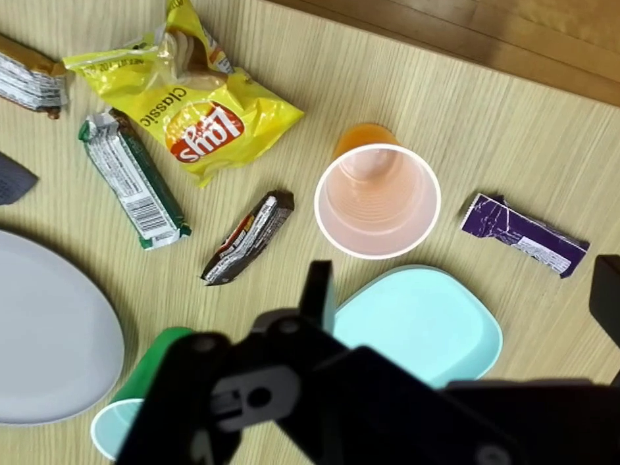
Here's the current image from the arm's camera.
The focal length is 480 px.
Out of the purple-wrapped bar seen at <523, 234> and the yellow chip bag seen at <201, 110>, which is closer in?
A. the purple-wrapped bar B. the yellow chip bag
B.
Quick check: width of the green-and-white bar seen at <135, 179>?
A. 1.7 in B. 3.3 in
A.
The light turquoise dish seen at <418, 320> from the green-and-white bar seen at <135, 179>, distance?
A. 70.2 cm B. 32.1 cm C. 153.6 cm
B.
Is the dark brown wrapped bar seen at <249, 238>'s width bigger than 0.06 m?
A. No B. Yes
A.
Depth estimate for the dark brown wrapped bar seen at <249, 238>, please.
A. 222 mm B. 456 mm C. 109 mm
B.
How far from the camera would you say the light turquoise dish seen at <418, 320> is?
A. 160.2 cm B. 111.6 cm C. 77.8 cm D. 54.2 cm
D.
